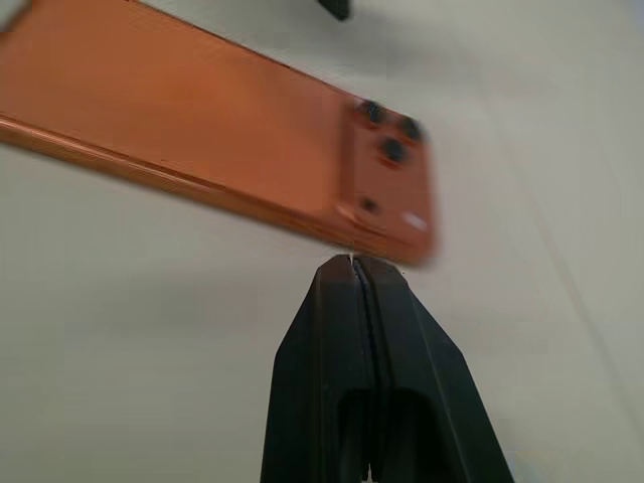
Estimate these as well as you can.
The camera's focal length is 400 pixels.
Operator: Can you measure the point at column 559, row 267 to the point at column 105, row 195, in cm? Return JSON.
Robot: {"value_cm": 20.9}
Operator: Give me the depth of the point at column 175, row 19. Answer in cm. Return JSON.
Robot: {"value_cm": 17.0}
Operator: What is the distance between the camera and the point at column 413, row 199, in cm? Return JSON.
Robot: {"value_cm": 17.0}
